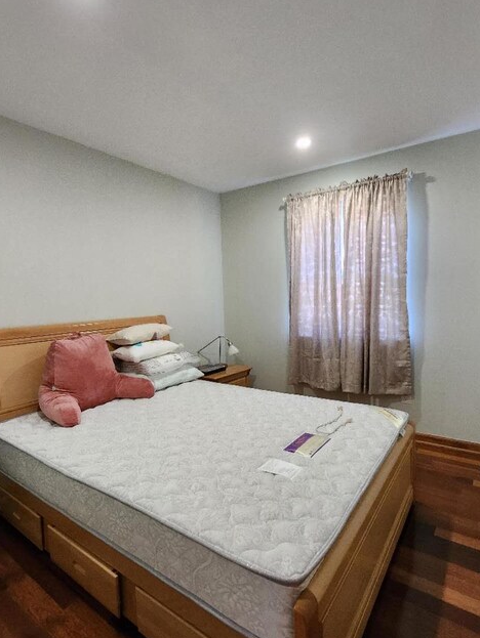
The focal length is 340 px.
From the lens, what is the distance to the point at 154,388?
8.37 ft

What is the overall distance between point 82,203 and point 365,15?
218 centimetres

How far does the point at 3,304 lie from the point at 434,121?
3225mm

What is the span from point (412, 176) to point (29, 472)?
3.38 meters

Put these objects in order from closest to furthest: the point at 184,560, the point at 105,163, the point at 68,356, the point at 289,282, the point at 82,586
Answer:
1. the point at 184,560
2. the point at 82,586
3. the point at 68,356
4. the point at 105,163
5. the point at 289,282

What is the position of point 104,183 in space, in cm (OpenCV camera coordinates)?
(-113, -112, 285)

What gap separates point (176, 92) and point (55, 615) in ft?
8.87

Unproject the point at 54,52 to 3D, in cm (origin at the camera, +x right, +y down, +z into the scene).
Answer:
(-91, -130, 169)

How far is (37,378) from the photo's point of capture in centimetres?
234

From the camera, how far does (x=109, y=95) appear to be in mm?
2066

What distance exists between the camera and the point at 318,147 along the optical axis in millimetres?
2856

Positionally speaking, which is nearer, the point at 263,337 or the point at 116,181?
the point at 116,181

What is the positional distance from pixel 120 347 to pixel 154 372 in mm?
351

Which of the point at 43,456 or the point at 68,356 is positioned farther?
the point at 68,356

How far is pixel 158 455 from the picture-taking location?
1551 millimetres

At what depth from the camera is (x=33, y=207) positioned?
2.42 metres

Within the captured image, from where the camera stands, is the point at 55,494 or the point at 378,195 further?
the point at 378,195

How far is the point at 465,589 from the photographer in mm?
1519

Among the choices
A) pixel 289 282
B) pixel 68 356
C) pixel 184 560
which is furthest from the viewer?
pixel 289 282

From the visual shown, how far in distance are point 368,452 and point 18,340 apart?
88.2 inches

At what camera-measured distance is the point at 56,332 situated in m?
2.48

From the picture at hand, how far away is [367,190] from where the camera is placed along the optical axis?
118 inches

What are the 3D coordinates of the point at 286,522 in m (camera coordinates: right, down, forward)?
(0.15, 0.65, 1.08)
